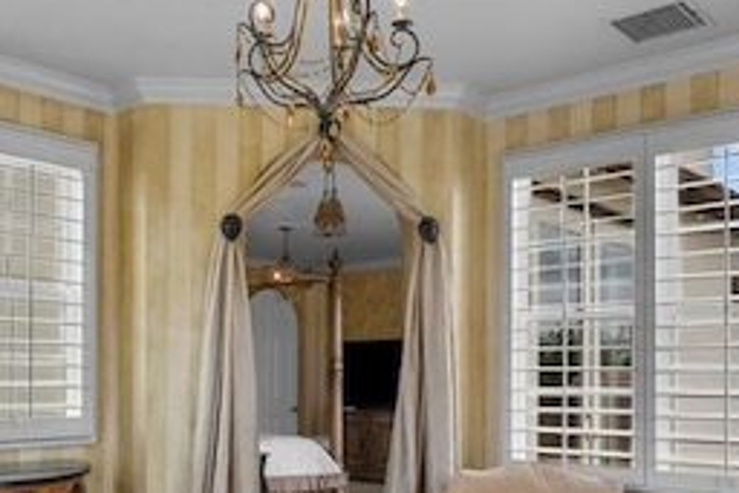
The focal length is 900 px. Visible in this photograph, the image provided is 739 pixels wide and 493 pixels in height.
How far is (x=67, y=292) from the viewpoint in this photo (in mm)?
4790

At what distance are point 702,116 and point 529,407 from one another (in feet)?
5.61

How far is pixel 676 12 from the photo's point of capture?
4113 mm

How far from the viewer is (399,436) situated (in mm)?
4694

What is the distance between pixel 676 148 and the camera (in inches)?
179

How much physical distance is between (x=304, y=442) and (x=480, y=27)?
4.65 meters

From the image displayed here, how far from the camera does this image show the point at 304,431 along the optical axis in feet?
37.7

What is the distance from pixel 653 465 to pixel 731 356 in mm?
651

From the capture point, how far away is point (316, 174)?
709cm

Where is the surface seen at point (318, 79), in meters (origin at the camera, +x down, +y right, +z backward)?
(-0.82, -0.27, -4.68)

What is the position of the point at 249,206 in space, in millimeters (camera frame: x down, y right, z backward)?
(-198, -653, -4851)

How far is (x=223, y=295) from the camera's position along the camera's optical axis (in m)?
4.69

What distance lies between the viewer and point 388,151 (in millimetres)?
5016

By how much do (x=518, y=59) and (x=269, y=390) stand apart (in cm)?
748

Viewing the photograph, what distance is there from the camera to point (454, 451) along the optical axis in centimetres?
467

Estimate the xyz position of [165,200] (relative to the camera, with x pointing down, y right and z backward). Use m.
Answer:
(-0.23, -1.10, -4.81)

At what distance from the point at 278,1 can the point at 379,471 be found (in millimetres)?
8048

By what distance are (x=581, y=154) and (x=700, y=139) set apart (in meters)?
0.61
